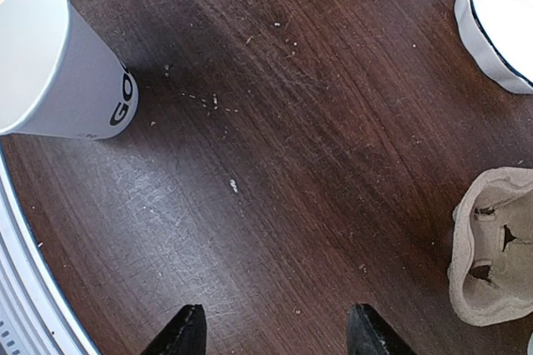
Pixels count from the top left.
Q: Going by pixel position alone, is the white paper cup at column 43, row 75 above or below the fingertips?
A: In the picture, the white paper cup at column 43, row 75 is above the fingertips.
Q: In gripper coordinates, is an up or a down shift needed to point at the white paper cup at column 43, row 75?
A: Go up.
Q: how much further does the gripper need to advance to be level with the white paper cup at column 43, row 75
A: 6.1 cm or so.
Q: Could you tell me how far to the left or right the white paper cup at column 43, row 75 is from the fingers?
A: Looks like 10.7 cm left.
